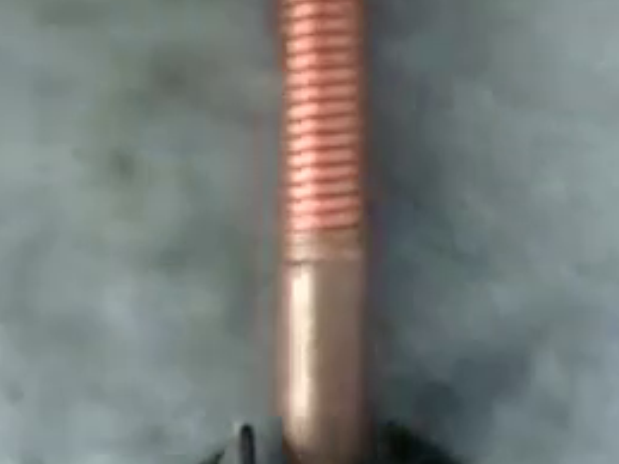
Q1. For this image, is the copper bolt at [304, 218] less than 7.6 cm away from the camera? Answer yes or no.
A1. no

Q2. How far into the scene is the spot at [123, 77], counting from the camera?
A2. 11.8 cm

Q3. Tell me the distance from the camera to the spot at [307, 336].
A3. 11.5 cm

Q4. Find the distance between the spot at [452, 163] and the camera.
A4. 12.1 cm

